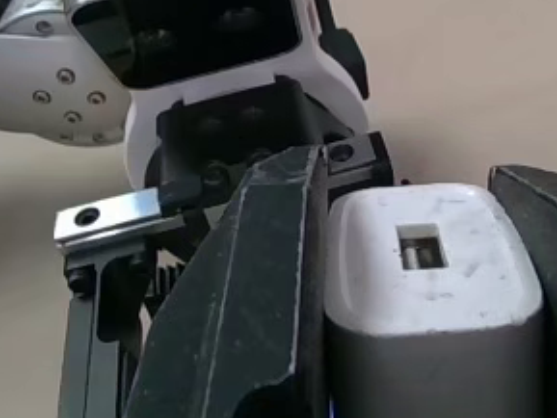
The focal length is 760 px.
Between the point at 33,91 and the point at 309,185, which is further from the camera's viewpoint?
the point at 33,91

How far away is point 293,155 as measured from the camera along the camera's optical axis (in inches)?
3.51

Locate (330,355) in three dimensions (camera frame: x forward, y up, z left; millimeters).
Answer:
(77, -14, -5)

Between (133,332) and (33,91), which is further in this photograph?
(33,91)

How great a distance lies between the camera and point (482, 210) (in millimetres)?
87

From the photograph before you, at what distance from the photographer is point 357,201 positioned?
8.9cm

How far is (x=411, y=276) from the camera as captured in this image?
0.079 meters

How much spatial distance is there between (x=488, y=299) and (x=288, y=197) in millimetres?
22

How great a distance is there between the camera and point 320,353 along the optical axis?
72mm

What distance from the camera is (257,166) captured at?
86 millimetres

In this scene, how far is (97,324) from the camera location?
0.149 m

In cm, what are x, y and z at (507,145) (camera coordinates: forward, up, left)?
(27.9, 2.4, -8.6)

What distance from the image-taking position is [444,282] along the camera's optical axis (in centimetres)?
7.7

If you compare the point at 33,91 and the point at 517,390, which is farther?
the point at 33,91

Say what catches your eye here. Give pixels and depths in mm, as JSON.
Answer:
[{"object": "white charger", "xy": [434, 311], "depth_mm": 74}]
